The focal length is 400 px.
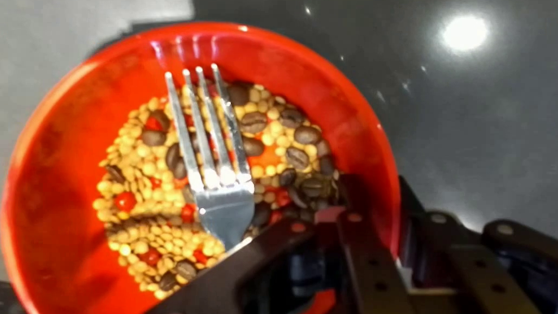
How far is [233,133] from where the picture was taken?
0.559ft

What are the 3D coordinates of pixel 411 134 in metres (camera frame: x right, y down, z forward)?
(0.065, -0.011, 0.192)

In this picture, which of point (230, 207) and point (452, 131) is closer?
point (230, 207)

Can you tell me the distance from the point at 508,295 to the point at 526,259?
2.9cm

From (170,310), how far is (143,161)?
103 millimetres

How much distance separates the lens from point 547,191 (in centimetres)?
20.5

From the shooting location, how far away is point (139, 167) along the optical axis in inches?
7.04

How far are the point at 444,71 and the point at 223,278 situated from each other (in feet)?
0.48

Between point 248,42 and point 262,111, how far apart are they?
38mm

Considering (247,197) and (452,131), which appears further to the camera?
(452,131)

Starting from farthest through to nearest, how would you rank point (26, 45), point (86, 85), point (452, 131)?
point (452, 131), point (26, 45), point (86, 85)

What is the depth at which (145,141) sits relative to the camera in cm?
17.6

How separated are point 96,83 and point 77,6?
0.04m

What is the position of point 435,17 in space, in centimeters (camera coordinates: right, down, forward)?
(7.2, -6.4, 18.0)

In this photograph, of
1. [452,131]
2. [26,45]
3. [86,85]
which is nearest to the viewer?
[86,85]

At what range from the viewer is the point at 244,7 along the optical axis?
0.567 feet

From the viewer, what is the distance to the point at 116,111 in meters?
0.17

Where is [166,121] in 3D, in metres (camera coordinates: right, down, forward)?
(-0.049, -0.015, 0.177)

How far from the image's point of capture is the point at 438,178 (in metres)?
0.20

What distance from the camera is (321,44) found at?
0.18 m

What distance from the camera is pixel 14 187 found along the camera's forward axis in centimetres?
14.2

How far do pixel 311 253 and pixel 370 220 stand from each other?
24 millimetres
